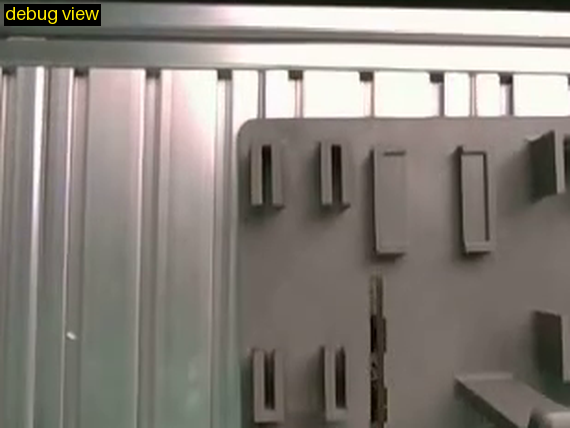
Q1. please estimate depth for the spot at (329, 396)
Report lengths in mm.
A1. About 366 mm

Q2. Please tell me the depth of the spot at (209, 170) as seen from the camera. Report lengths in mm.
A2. About 405 mm

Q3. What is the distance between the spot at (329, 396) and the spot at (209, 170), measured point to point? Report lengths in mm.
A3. About 137 mm

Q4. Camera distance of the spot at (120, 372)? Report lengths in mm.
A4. About 400 mm

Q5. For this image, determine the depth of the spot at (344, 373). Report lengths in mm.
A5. About 380 mm

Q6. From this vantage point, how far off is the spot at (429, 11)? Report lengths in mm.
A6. About 407 mm

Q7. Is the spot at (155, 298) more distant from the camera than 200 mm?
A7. Yes

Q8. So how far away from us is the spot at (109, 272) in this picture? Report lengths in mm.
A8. About 403 mm

